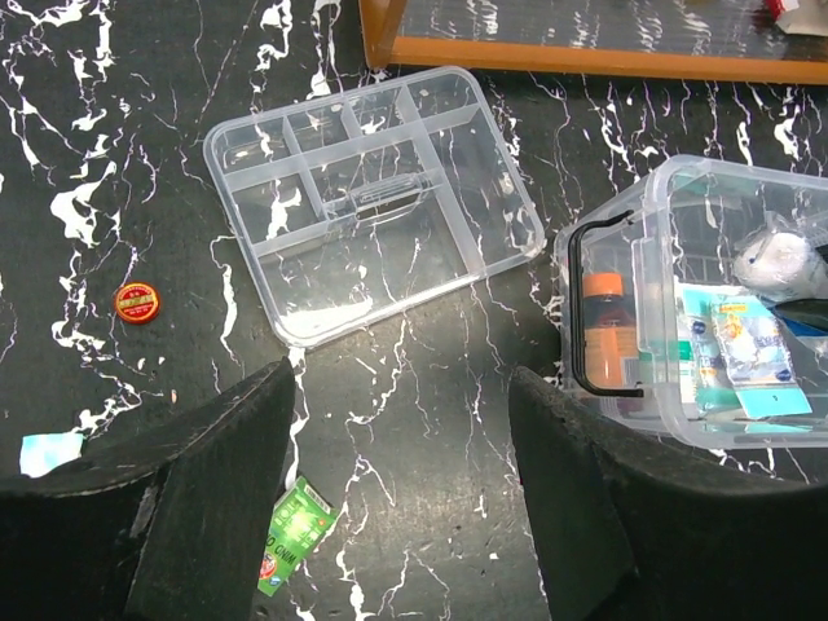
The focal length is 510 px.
Prompt: Someone sees this photo reflected in a mirror. Which half, right or left, should they look at to find the small round orange tin @ (136, 298)?
Response: Right.

Prompt: To shove the small round orange tin @ (136, 298) toward the middle of the image, which side of it do you press on, right or left?
Response: Left.

